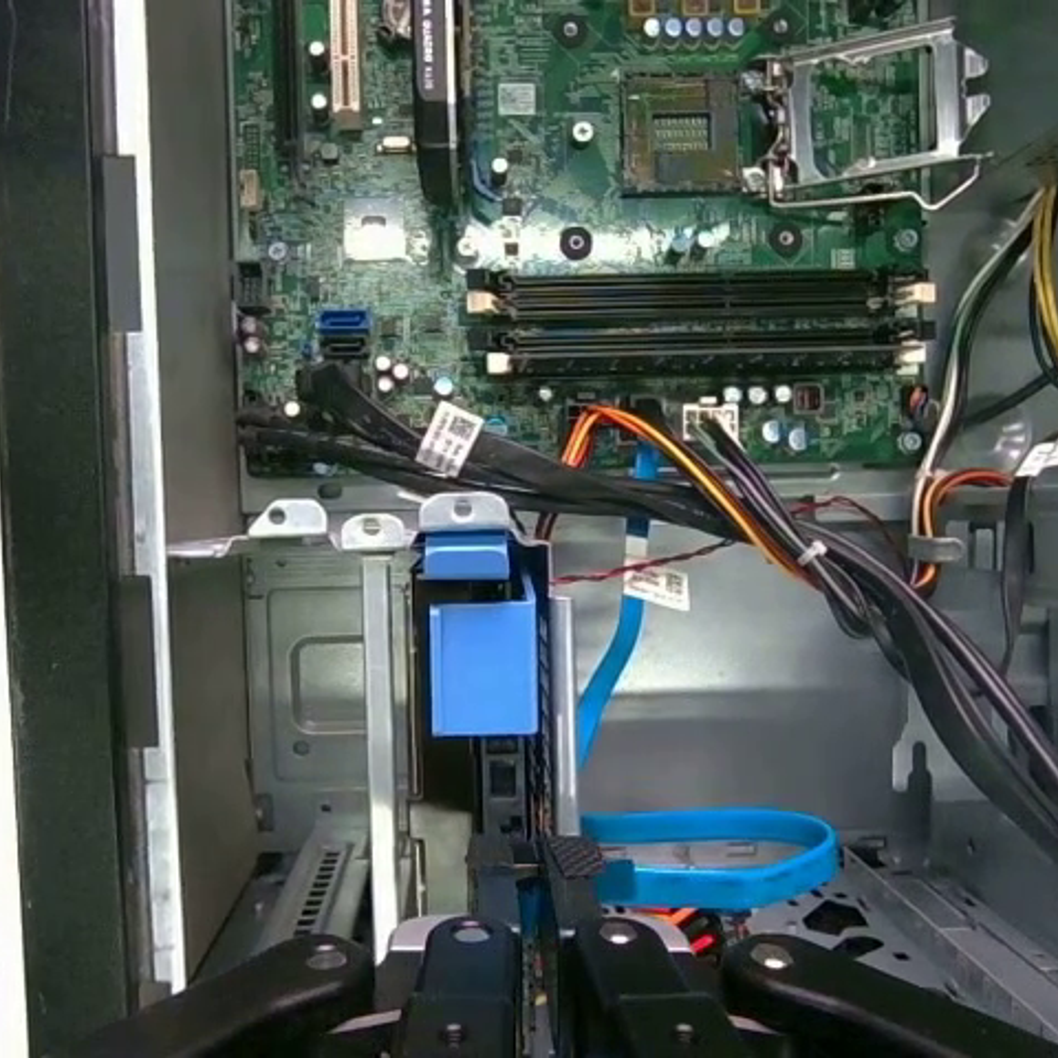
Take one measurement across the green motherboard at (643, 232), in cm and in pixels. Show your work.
Actual size: about 24.2 cm
Endpoints: (236, 232), (920, 232)
Apparent size = 920 - 236 = 684 px
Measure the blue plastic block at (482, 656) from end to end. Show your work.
Actual size: about 2.6 cm
Endpoints: (482, 605), (482, 735)
Apparent size = 735 - 605 = 130 px
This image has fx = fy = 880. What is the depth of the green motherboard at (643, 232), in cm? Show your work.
Depth = focal length * actual size / apparent size = 880 * 24.2 / 684 = 31.1 cm
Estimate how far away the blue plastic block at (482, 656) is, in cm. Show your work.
Depth = focal length * actual size / apparent size = 880 * 2.6 / 130 = 17.6 cm
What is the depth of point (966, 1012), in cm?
9.5
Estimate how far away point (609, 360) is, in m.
0.297
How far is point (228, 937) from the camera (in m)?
0.262
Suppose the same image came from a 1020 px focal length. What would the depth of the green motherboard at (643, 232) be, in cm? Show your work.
Depth = focal length * actual size / apparent size = 1020 * 24.2 / 684 = 36.1 cm
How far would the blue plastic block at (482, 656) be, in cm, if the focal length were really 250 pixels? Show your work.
Depth = focal length * actual size / apparent size = 250 * 2.6 / 130 = 5.0 cm
